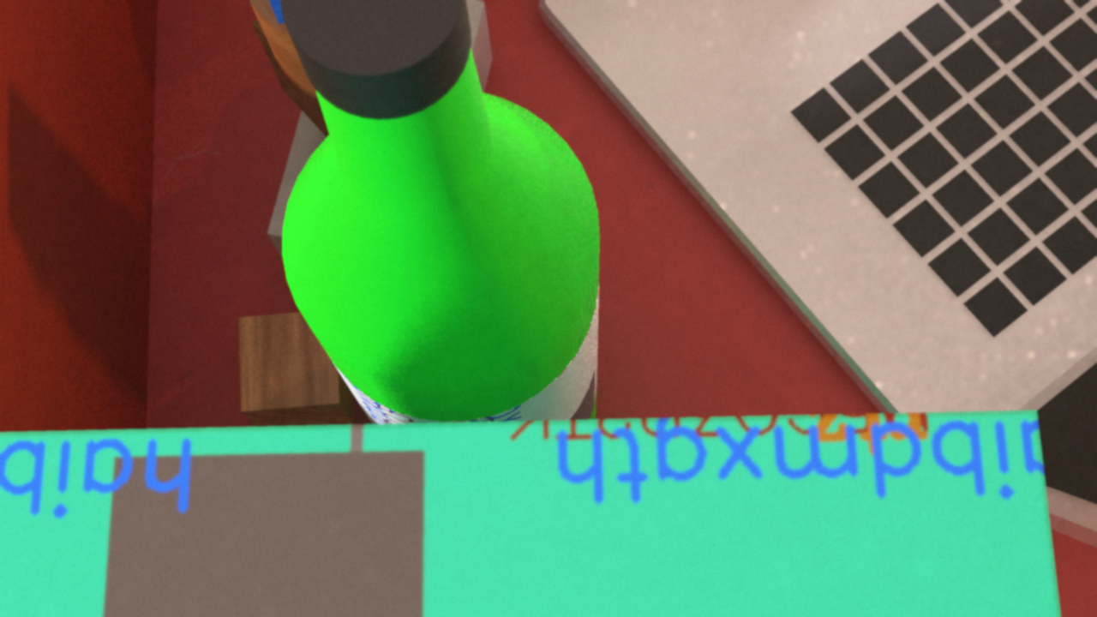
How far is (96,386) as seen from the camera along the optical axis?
0.473 metres

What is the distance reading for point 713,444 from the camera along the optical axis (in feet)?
0.679

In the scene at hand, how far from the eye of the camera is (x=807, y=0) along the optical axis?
0.556 metres

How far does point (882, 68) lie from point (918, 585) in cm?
37.6

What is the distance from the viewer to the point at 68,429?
444 millimetres

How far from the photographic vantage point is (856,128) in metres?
0.539

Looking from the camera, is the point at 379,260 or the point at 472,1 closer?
the point at 379,260

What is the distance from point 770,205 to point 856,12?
0.086 metres

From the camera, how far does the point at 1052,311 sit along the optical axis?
1.697ft

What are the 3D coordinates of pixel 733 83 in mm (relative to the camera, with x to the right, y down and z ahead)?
(70, -85, 547)

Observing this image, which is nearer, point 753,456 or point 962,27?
point 753,456

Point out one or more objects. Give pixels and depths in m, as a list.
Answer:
- cube (289, 374): 0.496 m

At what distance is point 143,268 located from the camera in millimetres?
535

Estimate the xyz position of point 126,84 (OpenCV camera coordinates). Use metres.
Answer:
(-0.153, -0.081, 0.527)

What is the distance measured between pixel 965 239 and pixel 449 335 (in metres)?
0.270

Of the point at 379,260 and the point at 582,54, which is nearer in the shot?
the point at 379,260

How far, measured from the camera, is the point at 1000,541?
0.663 ft

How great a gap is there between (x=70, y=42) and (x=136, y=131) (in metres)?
0.071
